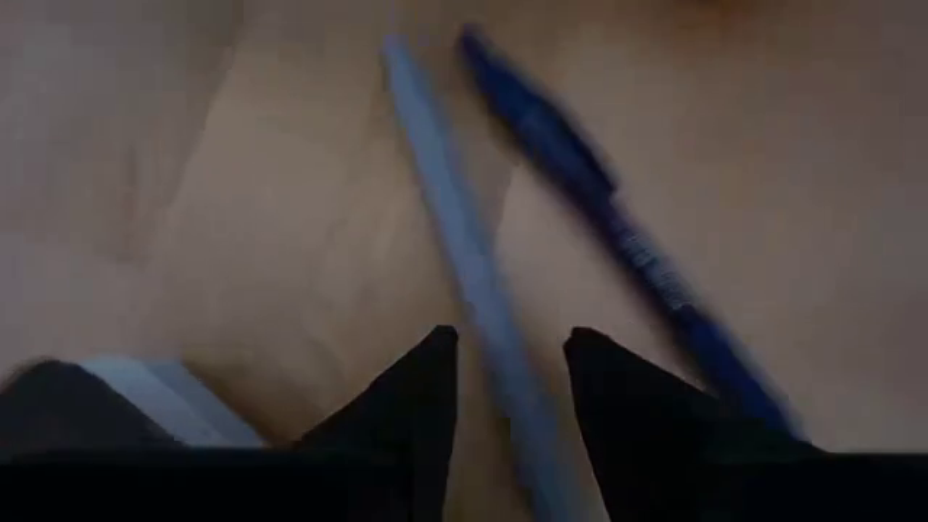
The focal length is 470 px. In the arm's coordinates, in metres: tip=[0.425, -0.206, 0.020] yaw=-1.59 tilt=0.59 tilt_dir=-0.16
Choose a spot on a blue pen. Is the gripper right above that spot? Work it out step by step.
Blue pen: pixel (624, 248)
Where the gripper would land: (507, 348)
Error right in the picture ≈ 0.030 m
Error up in the picture ≈ 0.025 m
Picture right, in the arm's axes = (cos(yaw), sin(yaw)) = (cos(-1.59), sin(-1.59)) = (-0.019, -1.000)
Picture up, in the arm's axes = (-sin(yaw), cos(yaw)) = (1.000, -0.019)
Move = error right * picture right + error up * picture up = 0.030 * (-0.019, -1.000) + 0.025 * (1.000, -0.019) = (0.024, -0.030) m
Target = tip + move = (0.425, -0.206) + (0.024, -0.030) = (0.449, -0.236) m
Length of the move = sqrt(0.024^2 + (-0.030)^2) = 0.038 m
Lined up (within 0.02 m)? 0.038 >= 0.02, so no
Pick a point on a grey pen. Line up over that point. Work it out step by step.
Grey pen: pixel (464, 268)
Where the gripper would land: (507, 348)
Error right in the picture ≈ -0.010 m
Error up in the picture ≈ 0.020 m
Picture right, in the arm's axes = (cos(yaw), sin(yaw)) = (cos(-1.59), sin(-1.59)) = (-0.019, -1.000)
Picture up, in the arm's axes = (-sin(yaw), cos(yaw)) = (1.000, -0.019)
Move = error right * picture right + error up * picture up = -0.010 * (-0.019, -1.000) + 0.020 * (1.000, -0.019) = (0.020, 0.010) m
Target = tip + move = (0.425, -0.206) + (0.020, 0.010) = (0.445, -0.196) m
Length of the move = sqrt(0.020^2 + 0.010^2) = 0.022 m
Lined up already (within 0.02 m)? 0.022 >= 0.02, so no
